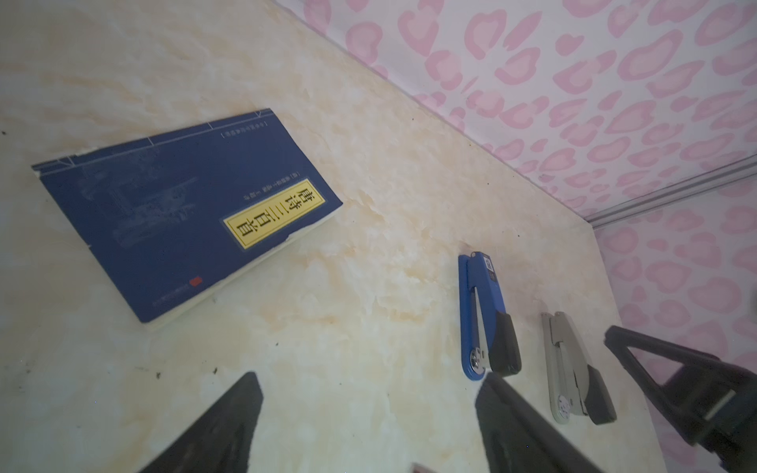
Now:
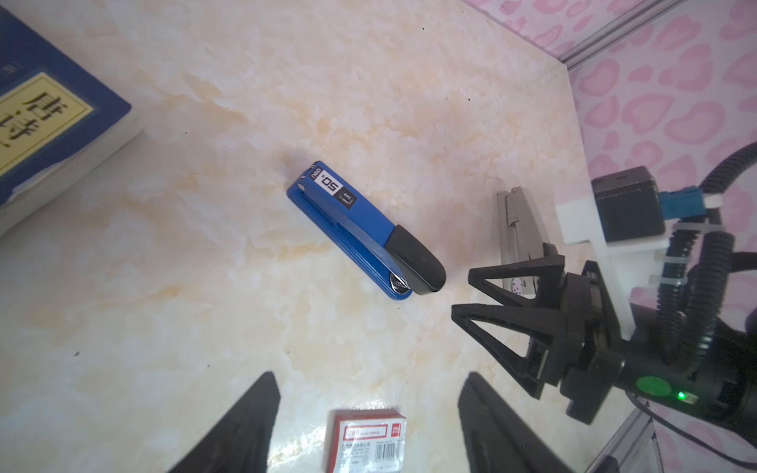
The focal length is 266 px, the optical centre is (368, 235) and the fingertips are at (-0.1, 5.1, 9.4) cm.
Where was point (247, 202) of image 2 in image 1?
[378, 272]
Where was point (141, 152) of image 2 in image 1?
[330, 227]
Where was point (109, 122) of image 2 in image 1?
[331, 209]
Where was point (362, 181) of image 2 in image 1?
[445, 277]
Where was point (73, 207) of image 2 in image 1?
[295, 251]
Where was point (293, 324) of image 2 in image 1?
[393, 373]
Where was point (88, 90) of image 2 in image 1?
[324, 191]
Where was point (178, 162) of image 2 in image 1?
[347, 237]
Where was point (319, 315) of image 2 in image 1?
[410, 372]
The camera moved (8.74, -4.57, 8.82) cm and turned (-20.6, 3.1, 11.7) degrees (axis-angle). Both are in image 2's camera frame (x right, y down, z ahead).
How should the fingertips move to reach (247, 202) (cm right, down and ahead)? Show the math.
In image 1: (378, 272)
Lens distortion: small
With the camera's turn undone = (378, 272) rotated by (20.6, -3.1, -11.7) degrees = (361, 174)
Shift in x = 361 - 247 = 114 px
Pixels from centre = 361 - 368 = -7 px
Depth = (focal length * move right - pixels from centre * move ahead) / shift = (266 * 8.74 - (-7) * 8.82) / 114 = (2324.84 - (-61.74)) / 114 = 2386.58 / 114 = 20.9 cm
Right of the camera = (x - centre x) * depth / focal length = (247 - 368) * 20.9 / 266 = -9.5 cm
Down from the camera = (y - centre y) * depth / focal length = (202 - 235) * 20.9 / 266 = -2.6 cm
From the fingertips = (right, down, depth) - fingertips = (-9.5, -2.6, 20.9) - (-0.1, 5.1, 9.4) = (-9.4, -7.7, 11.5) cm
Is that point where the fingertips would close? no
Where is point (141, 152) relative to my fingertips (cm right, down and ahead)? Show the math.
In image 1: (330, 227)
Lens distortion: small
With the camera's turn undone = (330, 227) rotated by (20.6, -3.1, -11.7) degrees = (300, 136)
Shift in x = 300 - 141 = 159 px
Pixels from centre = 300 - 368 = -68 px
Depth = (focal length * move right - pixels from centre * move ahead) / shift = (266 * 8.74 - (-68) * 8.82) / 159 = (2324.84 - (-599.76)) / 159 = 2924.6 / 159 = 18.4 cm
Right of the camera ≈ -15.8 cm
Down from the camera ≈ -5.4 cm
From the fingertips = (right, down, depth) - fingertips = (-15.8, -5.4, 18.4) - (-0.1, 5.1, 9.4) = (-15.7, -10.5, 9.0) cm
Is that point where the fingertips would close? no
